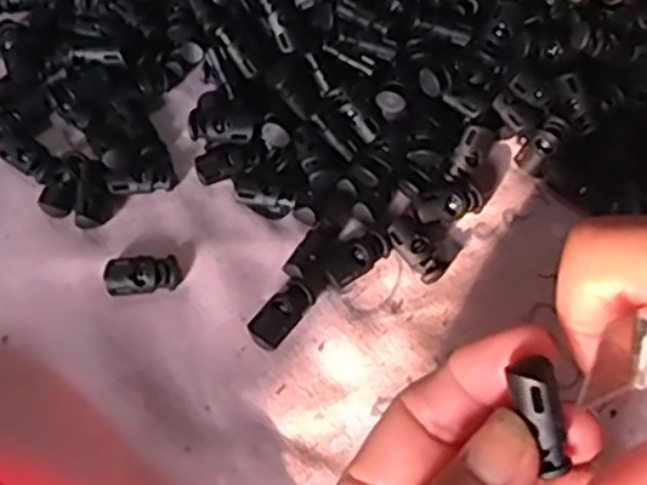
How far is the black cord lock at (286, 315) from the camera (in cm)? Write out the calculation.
Opposite edges: (307, 286), (256, 343)
Real span ≈ 2.9 cm
Span in the image = √((307 - 256)² + (343 - 286)²) = 76 px
Focal length ≈ 770 px
Depth = focal length · real span / span in the image = 770 · 2.9 / 76 = 29.4 cm
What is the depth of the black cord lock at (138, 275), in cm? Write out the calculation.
Opposite edges: (102, 278), (182, 271)
Real span ≈ 3.1 cm
Span in the image = √((182 - 102)² + (278 - 271)²) = 80 px
Depth = focal length · real span / span in the image = 770 · 3.1 / 80 = 29.8 cm
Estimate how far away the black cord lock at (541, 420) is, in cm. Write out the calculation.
Opposite edges: (523, 357), (559, 477)
Real span ≈ 3.0 cm
Span in the image = √((559 - 523)² + (477 - 357)²) = 125 px
Depth = focal length · real span / span in the image = 770 · 3.0 / 125 = 18.5 cm
